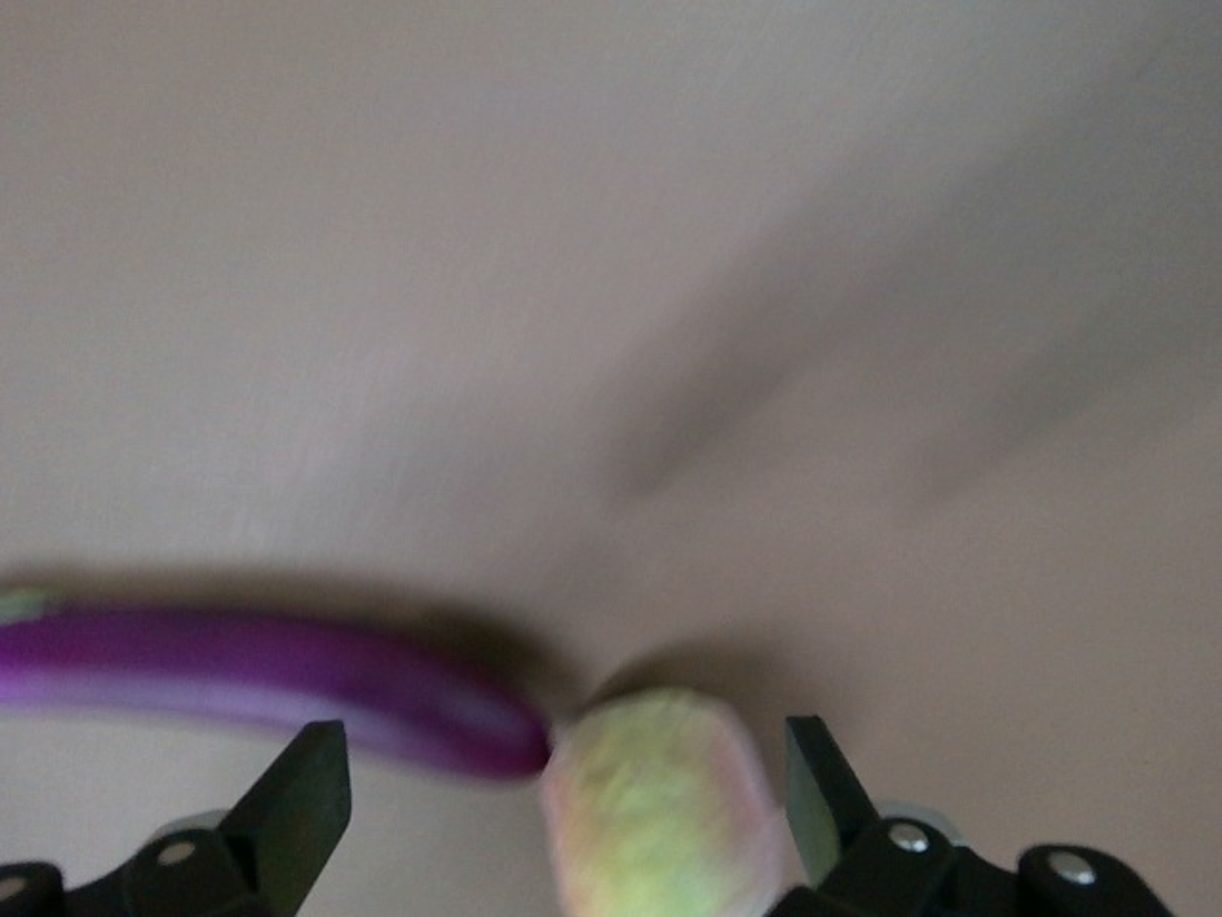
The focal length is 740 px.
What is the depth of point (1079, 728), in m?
0.246
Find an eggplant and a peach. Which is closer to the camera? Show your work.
Eggplant: pixel (266, 669), depth ≈ 24.4 cm
Peach: pixel (657, 805), depth ≈ 20.0 cm
Comparison: 20.0 < 24.4
Closer: peach
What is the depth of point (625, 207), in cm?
20.9
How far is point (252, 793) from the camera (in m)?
0.118
